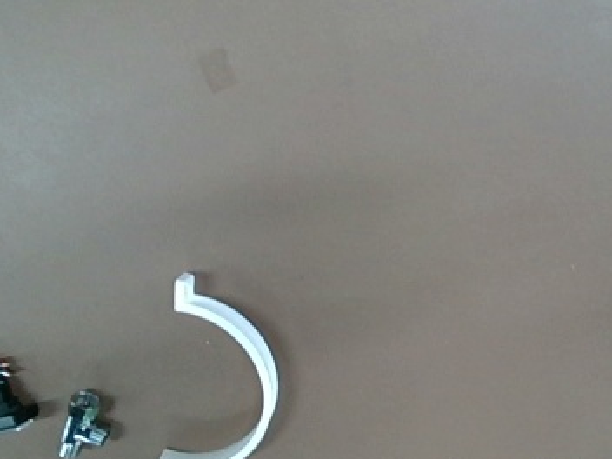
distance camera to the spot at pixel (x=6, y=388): 61.1 cm.
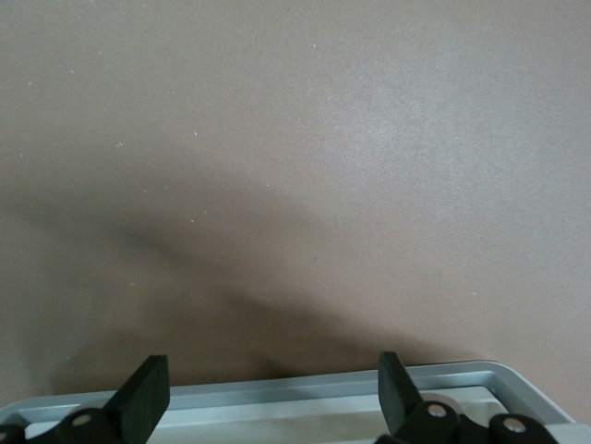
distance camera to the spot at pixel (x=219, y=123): 18.1 cm.
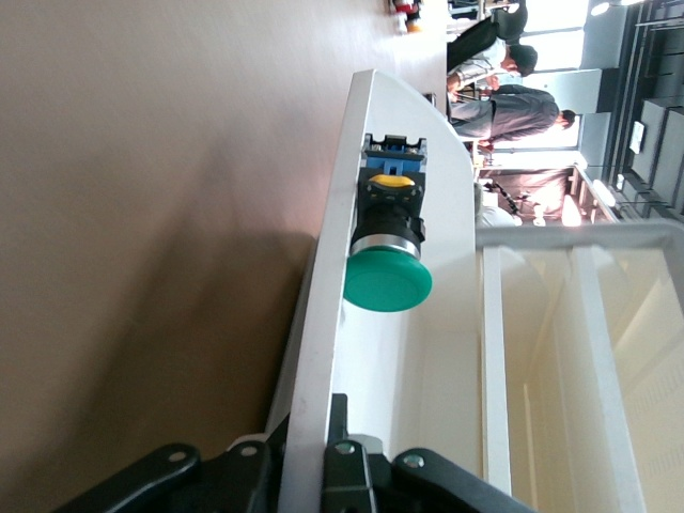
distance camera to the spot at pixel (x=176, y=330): 20.8 cm.
